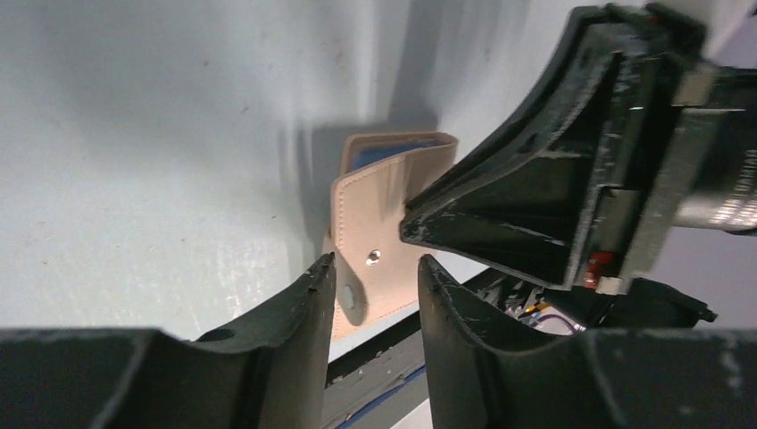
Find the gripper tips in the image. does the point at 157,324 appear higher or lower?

The point at 157,324 is lower in the image.

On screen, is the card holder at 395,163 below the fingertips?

No.

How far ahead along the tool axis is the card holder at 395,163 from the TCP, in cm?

About 5.7 cm along the axis.

